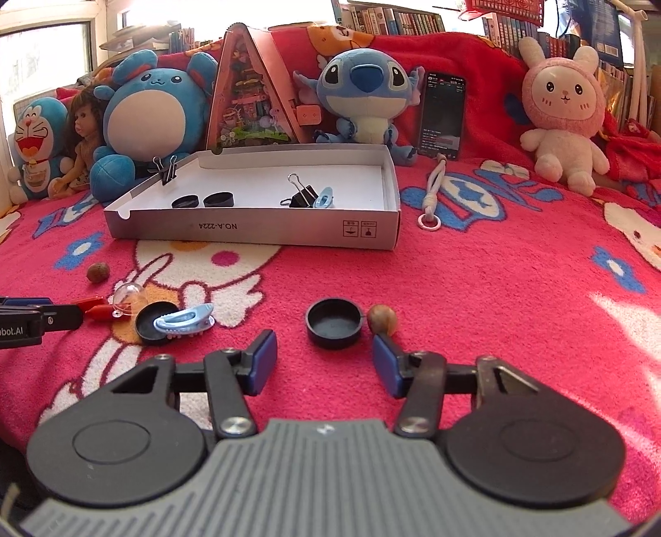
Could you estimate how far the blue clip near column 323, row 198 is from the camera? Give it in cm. Around 31.4 centimetres
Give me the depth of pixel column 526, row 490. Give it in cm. Around 3.2 centimetres
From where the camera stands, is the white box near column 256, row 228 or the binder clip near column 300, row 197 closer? The white box
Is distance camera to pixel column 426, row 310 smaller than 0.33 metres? Yes
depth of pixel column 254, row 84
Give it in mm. Around 433 millimetres
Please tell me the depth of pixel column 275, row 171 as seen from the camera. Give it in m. Around 0.432 metres
